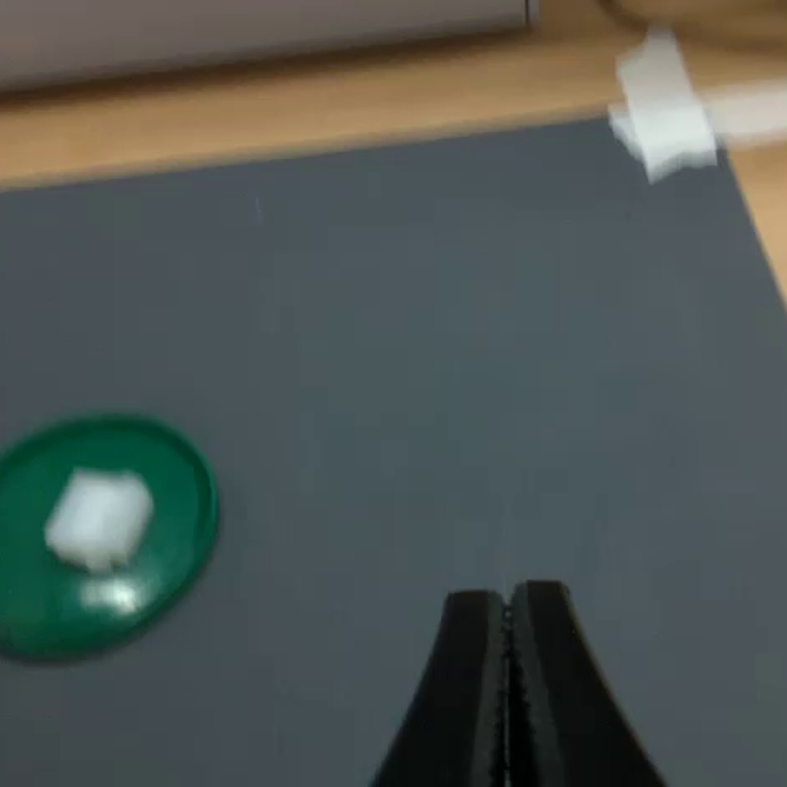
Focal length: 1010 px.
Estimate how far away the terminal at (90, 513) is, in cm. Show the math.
Physical span ~ 2.8 cm
Edges: (60, 498), (141, 538)
Span in the image = sqrt((141 - 60)**2 + (538 - 498)**2) = 90 px
Distance from the camera = focal length * physical span / span in the image = 1010 * 2.8 / 90 = 31.4 cm
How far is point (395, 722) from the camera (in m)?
0.289
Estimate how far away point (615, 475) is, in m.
0.331
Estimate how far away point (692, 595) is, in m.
0.304
